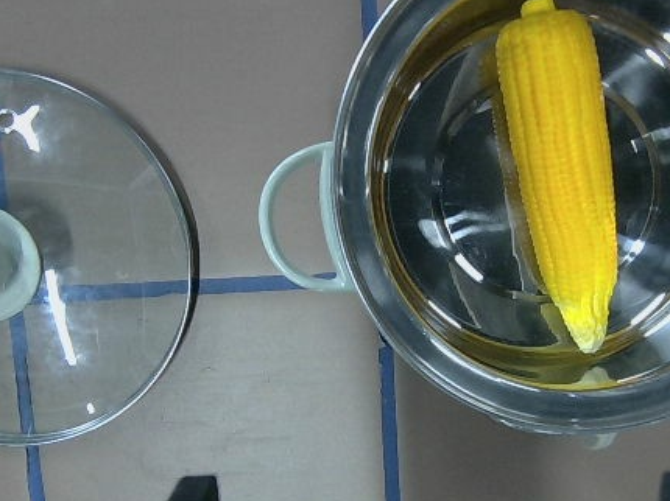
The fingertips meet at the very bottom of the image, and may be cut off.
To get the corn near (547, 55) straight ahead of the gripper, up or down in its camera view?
Up.
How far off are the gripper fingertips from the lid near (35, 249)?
35.6 cm.
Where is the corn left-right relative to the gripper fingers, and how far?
From here, 6.4 cm to the right.
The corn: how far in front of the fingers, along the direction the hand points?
About 23.5 cm along the axis.
